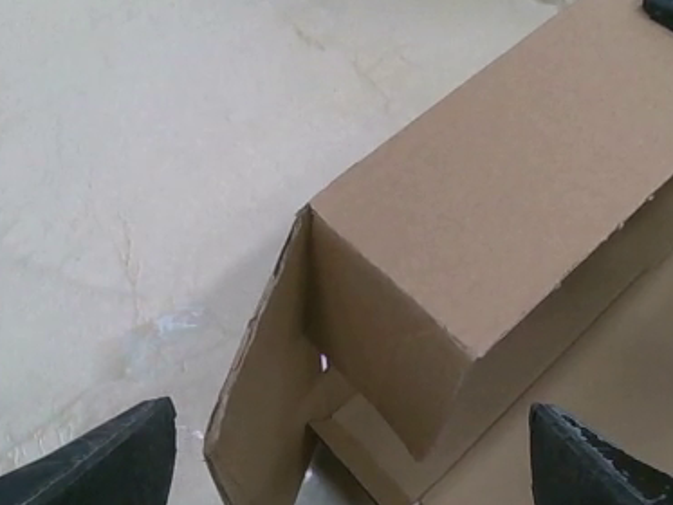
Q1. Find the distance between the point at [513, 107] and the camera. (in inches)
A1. 8

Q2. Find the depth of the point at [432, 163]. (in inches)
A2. 7

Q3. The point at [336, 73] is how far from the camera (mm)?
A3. 420

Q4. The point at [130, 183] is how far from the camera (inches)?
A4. 15

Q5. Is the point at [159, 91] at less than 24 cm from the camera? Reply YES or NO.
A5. NO.

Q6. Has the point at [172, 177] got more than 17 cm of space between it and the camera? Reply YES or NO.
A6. YES.

